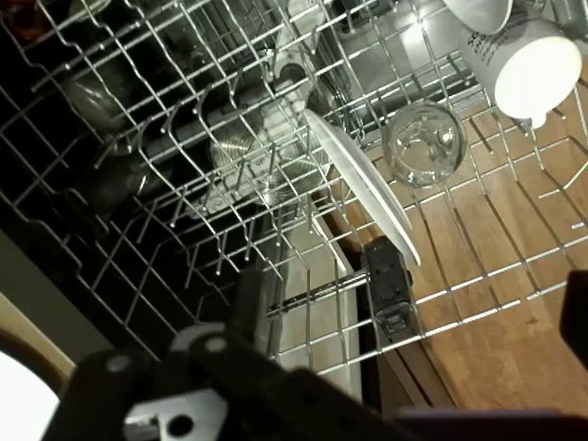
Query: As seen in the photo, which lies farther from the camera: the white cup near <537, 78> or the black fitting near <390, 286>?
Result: black fitting
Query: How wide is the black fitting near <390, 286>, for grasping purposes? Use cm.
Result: 5.2
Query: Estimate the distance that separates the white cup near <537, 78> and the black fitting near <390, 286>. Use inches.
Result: 10.8
